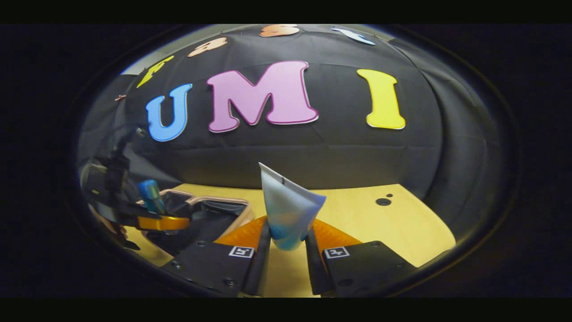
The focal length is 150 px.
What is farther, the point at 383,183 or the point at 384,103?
the point at 383,183

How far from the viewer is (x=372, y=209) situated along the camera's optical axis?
1.183 feet

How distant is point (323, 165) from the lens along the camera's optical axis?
476 millimetres

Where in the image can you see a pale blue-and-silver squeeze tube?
(288, 208)

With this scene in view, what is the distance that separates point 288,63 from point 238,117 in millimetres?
265

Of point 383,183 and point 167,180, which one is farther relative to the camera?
point 167,180

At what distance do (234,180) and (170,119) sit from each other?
437 mm

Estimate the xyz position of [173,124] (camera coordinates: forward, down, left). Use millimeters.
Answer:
(447, -199, 491)

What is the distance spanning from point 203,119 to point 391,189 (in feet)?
2.556

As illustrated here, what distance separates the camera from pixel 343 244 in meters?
0.080

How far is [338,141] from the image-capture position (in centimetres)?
42.9

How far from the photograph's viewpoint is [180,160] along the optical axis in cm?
53.1

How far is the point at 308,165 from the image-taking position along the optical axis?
48.3 centimetres

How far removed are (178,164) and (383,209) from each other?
863 millimetres

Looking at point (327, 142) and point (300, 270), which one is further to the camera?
point (327, 142)

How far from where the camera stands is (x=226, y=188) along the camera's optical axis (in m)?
0.602

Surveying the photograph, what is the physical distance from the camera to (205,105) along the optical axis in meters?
0.421

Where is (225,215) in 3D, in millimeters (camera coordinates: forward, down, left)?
(389, 181, 192)
